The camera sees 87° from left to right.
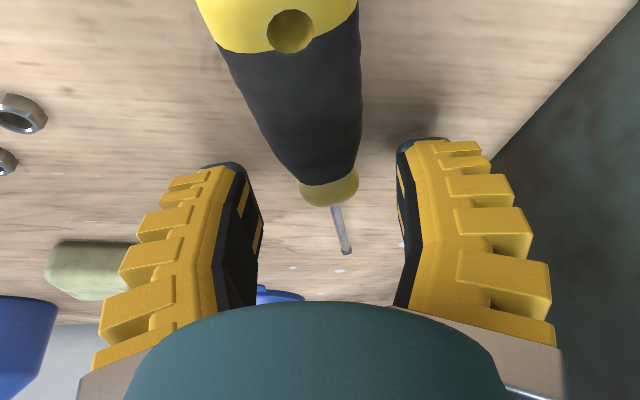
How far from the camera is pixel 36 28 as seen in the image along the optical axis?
0.093 metres

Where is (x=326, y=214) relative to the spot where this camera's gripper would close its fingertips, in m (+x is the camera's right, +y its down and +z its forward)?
(0.002, 0.007, 0.085)

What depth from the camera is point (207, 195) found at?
0.337 feet

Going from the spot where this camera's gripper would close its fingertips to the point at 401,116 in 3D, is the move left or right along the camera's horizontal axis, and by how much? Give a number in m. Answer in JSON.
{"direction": "right", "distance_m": 0.030}

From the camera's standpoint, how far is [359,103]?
3.67 inches

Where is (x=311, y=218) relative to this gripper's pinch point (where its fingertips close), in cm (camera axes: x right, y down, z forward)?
(-0.7, 1.0, 8.9)

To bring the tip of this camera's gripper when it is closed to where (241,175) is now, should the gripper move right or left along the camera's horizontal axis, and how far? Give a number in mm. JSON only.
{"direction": "left", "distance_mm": 28}

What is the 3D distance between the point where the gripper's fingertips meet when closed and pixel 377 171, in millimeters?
55

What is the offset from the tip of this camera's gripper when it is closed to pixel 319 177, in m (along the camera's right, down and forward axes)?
(-0.002, -0.009, -0.001)

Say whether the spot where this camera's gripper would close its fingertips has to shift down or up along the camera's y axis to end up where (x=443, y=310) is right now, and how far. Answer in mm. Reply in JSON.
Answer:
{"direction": "down", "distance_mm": 18}

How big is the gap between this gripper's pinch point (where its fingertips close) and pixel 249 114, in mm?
44

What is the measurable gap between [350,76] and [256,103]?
0.023 meters

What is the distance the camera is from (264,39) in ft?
0.208

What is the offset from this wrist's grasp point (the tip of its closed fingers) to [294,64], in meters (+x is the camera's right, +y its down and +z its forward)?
(-0.007, -0.029, -0.048)

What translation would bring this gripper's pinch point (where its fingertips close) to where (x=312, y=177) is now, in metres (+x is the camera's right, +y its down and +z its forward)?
(-0.004, -0.009, -0.002)

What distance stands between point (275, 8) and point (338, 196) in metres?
0.085

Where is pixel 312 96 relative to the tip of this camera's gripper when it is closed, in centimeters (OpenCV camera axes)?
(-0.3, -2.6, -3.9)

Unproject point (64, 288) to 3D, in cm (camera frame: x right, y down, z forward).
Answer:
(-16.3, 5.6, 21.6)

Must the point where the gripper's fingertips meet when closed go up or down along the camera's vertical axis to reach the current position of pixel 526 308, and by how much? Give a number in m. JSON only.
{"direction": "down", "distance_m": 0.018}
